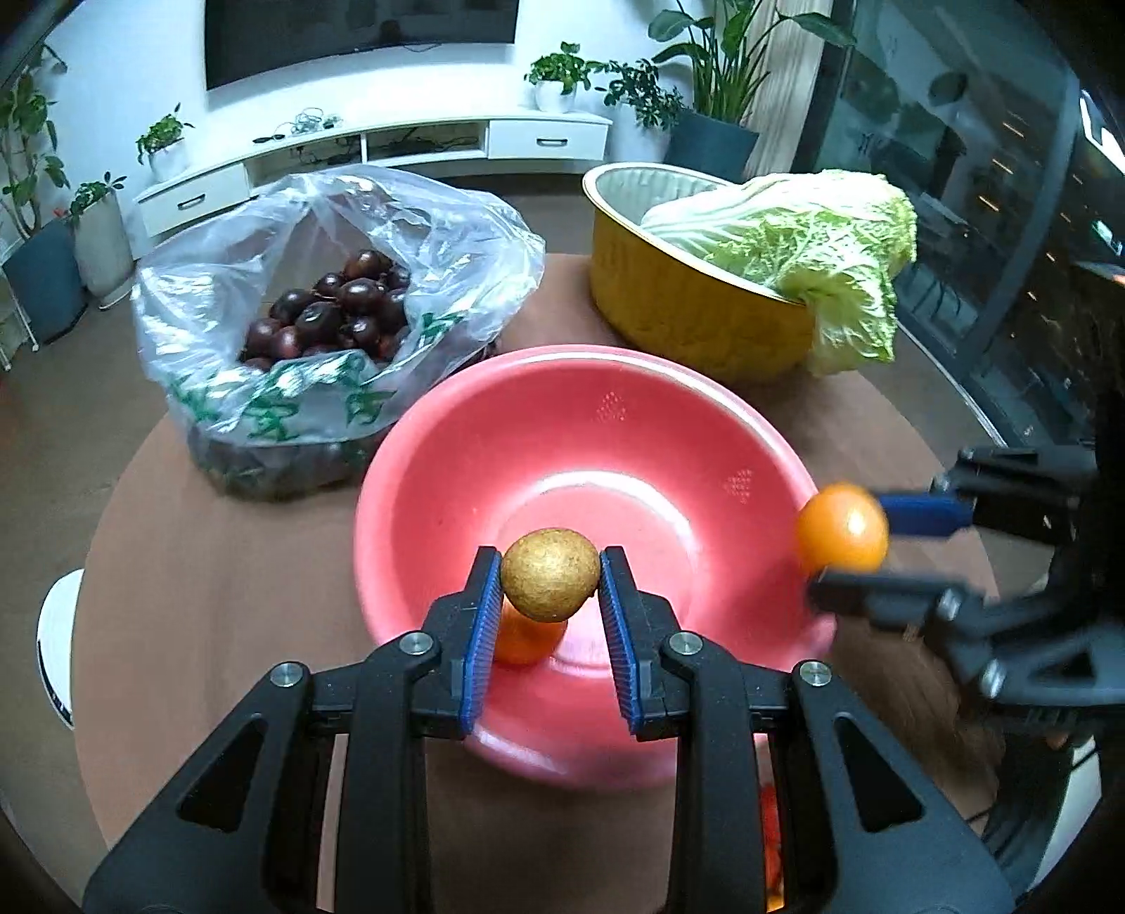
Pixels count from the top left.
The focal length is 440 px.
The brown fruit at (553, 569) is how far from the yellow tub at (681, 309)?
=> 22.0 centimeters
I want to know how far the cabbage at (830, 239) is from the red bowl at (634, 452).
=> 16.8 centimeters
What's the grasp width for the brown fruit at (553, 569)?
=> 2.6 centimeters
